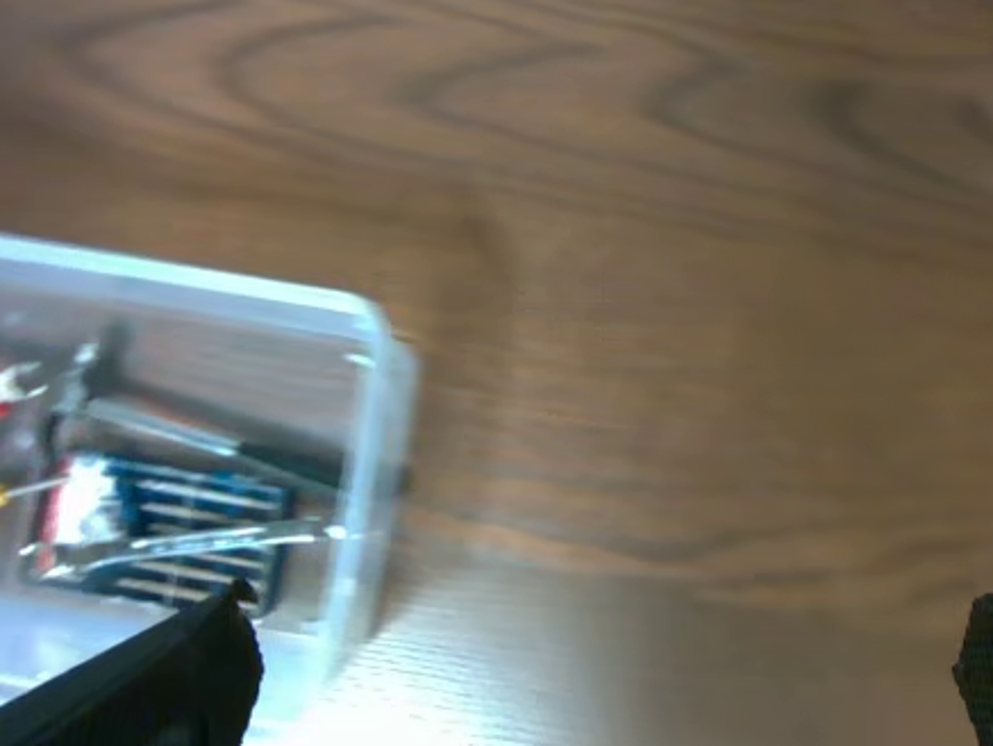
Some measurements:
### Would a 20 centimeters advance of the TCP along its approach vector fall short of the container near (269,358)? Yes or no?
yes

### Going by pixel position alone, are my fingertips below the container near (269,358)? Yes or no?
Yes.

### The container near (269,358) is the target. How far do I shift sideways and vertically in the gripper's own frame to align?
Move 182 millimeters to the left and 80 millimeters down.

